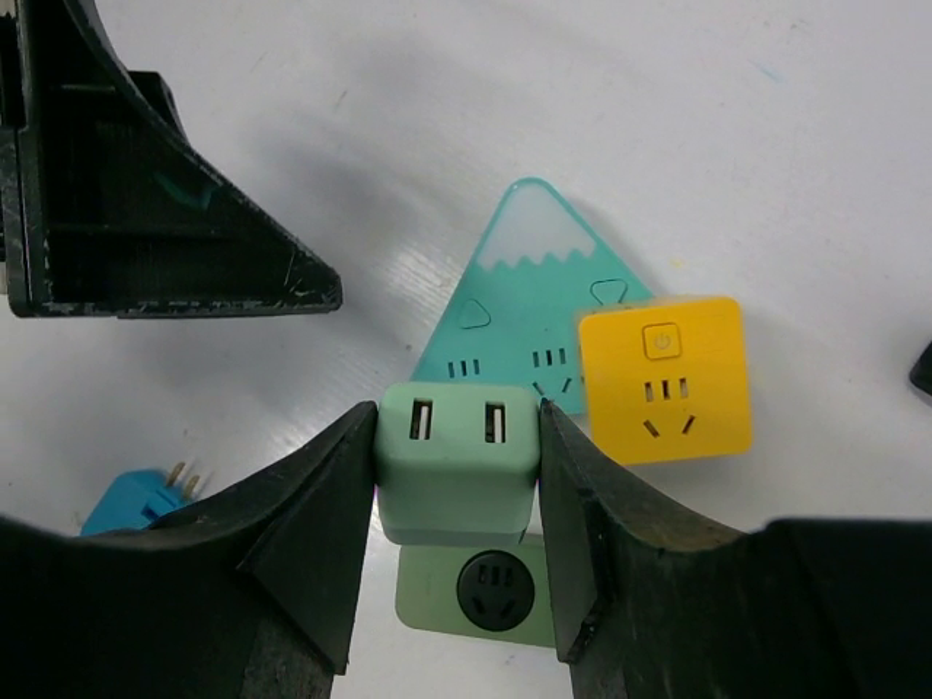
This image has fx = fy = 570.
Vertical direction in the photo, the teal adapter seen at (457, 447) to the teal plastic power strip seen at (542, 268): up.
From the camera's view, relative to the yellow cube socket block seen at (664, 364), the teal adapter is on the left.
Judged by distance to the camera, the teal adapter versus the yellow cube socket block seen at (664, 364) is closer.
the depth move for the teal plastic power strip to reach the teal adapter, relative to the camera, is closer
